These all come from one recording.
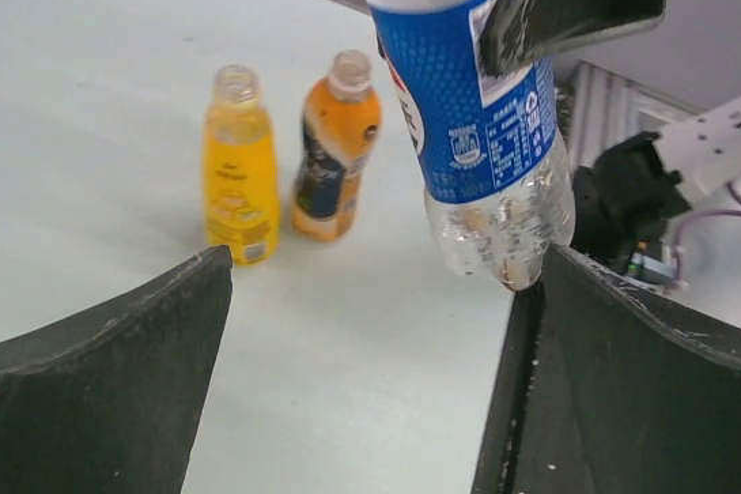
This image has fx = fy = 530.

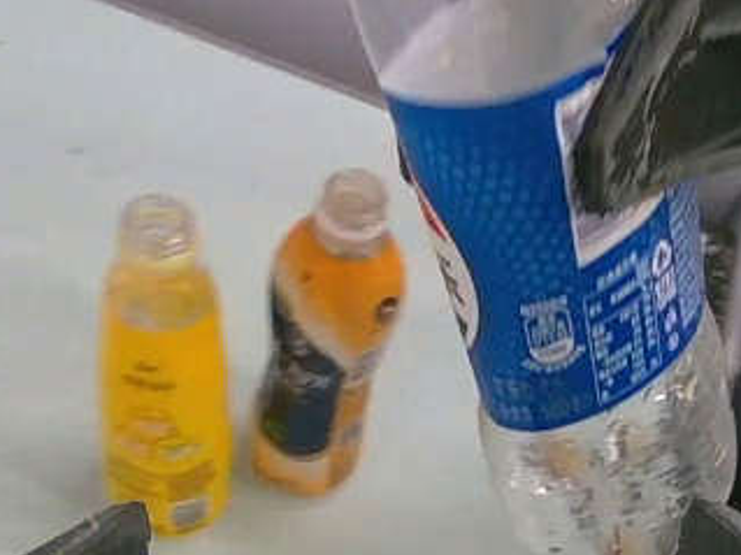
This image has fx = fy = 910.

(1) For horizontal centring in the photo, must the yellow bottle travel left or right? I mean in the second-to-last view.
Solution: right
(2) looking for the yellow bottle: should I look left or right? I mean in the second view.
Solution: left
